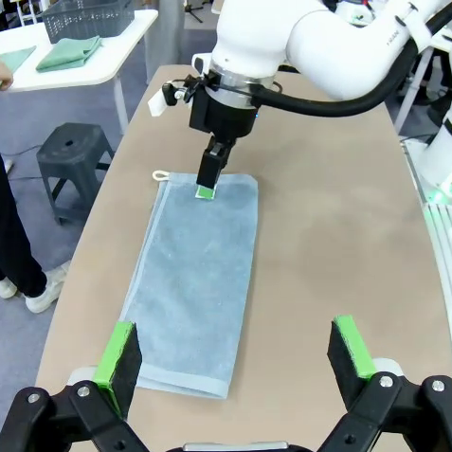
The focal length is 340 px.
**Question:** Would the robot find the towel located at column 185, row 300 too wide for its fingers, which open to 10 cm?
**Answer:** Yes

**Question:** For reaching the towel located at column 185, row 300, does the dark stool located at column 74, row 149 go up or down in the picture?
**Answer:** down

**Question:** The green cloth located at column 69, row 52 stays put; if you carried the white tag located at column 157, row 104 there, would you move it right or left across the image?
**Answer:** left

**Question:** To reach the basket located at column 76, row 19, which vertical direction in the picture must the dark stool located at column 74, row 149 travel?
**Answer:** up

